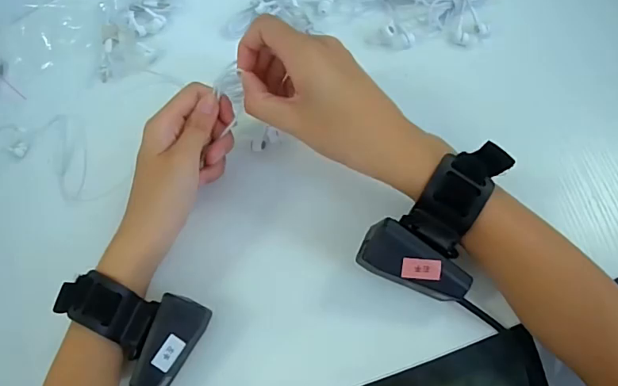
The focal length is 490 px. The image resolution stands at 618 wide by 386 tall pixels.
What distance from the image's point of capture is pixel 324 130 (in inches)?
11.35

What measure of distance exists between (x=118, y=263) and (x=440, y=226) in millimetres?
197

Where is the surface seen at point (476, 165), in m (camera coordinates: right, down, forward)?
(0.097, -0.017, 0.271)

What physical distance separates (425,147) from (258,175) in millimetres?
128

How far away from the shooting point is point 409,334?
31.2 cm

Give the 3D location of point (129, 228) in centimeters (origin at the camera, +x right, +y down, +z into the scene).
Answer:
(-11.2, 2.1, 29.0)

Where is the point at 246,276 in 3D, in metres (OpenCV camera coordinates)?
(-0.043, 0.057, 0.329)

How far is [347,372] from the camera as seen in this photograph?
30.6 cm

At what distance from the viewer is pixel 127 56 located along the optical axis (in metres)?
0.41

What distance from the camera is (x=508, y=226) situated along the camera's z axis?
10.74 inches

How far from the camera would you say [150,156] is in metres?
0.30

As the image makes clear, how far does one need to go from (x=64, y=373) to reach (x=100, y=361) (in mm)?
27

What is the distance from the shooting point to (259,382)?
30.5 centimetres

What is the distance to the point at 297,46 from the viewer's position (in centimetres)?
27.8

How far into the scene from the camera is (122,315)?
0.28m
